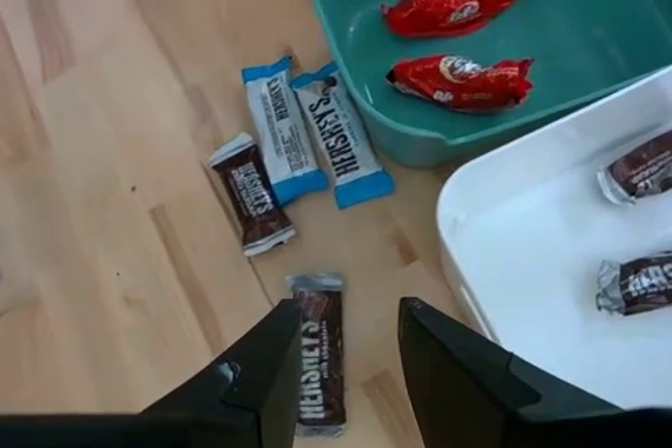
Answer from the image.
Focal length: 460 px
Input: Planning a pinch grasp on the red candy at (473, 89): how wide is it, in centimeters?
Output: 2.8
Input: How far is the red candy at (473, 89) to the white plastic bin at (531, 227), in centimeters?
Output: 8.1
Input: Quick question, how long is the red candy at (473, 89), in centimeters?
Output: 7.7
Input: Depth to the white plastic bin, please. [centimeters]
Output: 24.4
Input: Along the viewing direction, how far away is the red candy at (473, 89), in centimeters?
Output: 24.4
